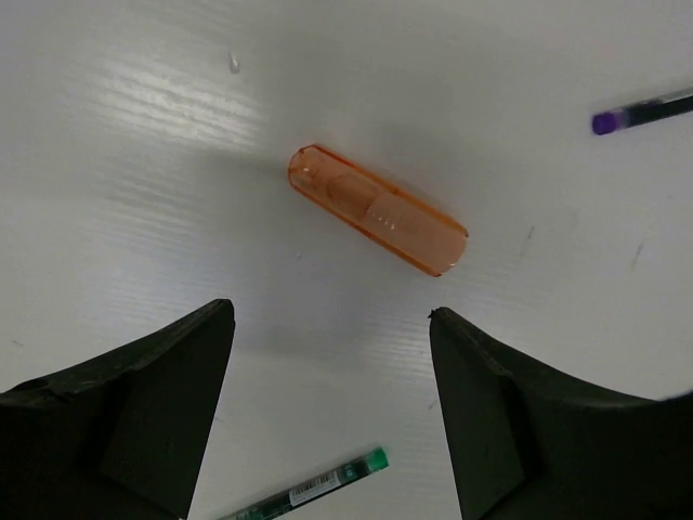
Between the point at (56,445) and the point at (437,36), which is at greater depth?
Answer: the point at (437,36)
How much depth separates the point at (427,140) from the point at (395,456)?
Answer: 6.1 centimeters
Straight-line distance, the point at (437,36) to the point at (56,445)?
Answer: 17.8 centimeters
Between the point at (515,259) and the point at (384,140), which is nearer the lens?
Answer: the point at (384,140)
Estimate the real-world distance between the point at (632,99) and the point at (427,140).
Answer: 9.6 centimeters
